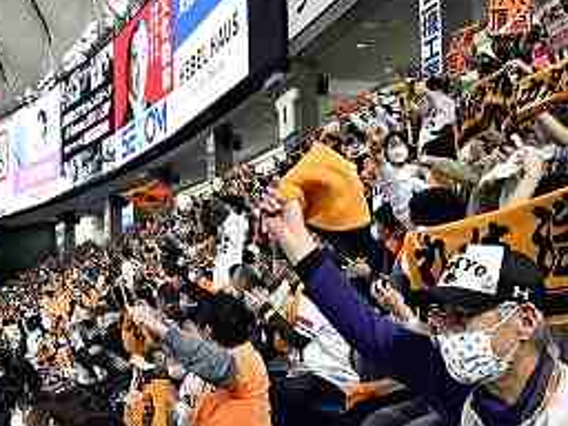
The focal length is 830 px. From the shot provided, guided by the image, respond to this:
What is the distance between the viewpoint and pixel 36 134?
28.2 m

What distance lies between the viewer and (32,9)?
28188 mm

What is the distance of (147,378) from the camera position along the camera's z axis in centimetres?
607

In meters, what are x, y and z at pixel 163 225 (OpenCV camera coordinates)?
(-2.98, 0.33, 20.02)

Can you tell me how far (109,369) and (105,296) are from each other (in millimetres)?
2214

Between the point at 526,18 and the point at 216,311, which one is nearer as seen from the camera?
the point at 216,311

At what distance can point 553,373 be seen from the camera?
2050mm

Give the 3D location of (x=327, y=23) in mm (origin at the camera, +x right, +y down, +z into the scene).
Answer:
(606, -2927, 13866)

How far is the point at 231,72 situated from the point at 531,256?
12843mm

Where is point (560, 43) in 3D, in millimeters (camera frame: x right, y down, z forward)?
(2447, -1477, 8181)

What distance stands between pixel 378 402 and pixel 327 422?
53 cm

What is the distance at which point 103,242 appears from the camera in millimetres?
27757

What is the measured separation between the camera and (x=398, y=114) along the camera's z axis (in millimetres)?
8652

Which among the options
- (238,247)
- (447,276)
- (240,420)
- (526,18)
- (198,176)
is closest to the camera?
(447,276)

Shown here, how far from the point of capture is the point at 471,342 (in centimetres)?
208

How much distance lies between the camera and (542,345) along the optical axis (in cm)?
213

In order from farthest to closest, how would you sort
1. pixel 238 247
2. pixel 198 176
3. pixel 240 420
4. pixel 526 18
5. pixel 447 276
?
pixel 198 176 > pixel 526 18 > pixel 238 247 > pixel 240 420 > pixel 447 276

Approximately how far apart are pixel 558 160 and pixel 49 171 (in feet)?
81.7

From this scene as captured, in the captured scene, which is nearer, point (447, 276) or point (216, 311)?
point (447, 276)

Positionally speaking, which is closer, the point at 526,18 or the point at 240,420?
the point at 240,420

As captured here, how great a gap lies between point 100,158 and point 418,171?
1890 centimetres

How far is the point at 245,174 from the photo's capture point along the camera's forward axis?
15220 mm

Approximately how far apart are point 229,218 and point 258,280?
1.64 ft
